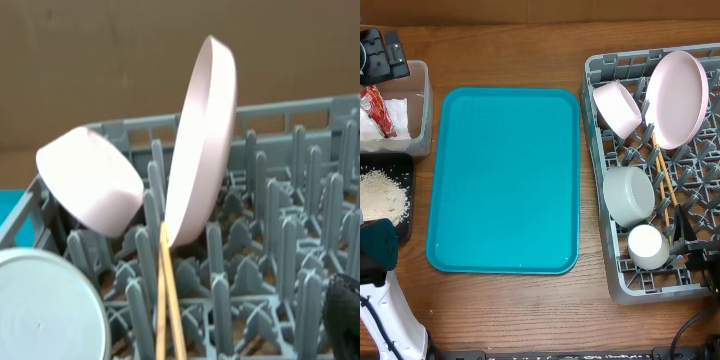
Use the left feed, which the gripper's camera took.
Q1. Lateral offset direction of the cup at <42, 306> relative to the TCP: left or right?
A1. left

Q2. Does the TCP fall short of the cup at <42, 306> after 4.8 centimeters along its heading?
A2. yep

